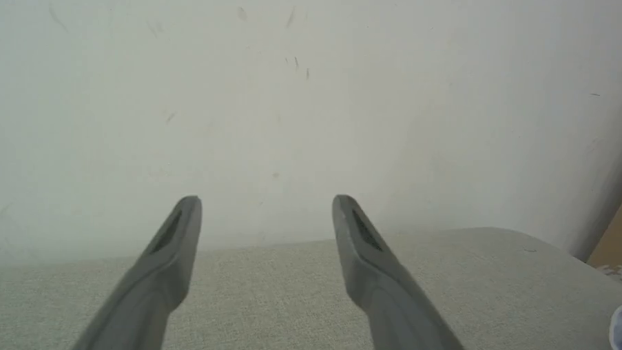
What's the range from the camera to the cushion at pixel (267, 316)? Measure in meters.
Estimated at 0.286m.
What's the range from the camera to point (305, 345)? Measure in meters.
Estimated at 0.264m.
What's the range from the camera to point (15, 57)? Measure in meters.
Estimated at 0.323m.
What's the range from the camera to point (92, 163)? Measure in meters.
Estimated at 0.399m.
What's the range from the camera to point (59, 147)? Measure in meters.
Estimated at 0.377m.
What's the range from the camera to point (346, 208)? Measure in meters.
Estimated at 0.100m.
